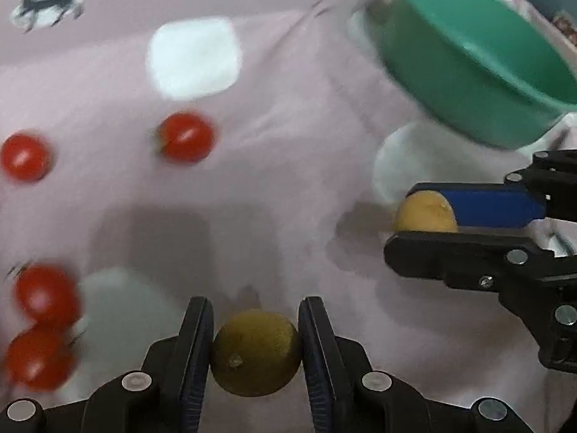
the red tomato at column 188, row 136 how wide
(in centimeters) Answer in JSON.
Answer:
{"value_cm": 3.1}
distance from camera to the round brown fruit at column 258, row 350? (in centimeters) Answer in JSON.
Answer:
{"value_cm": 10.1}
Tell me the distance from the camera to the red tomato at column 188, row 136. (in centimeters) Answer in JSON.
Answer:
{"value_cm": 20.2}
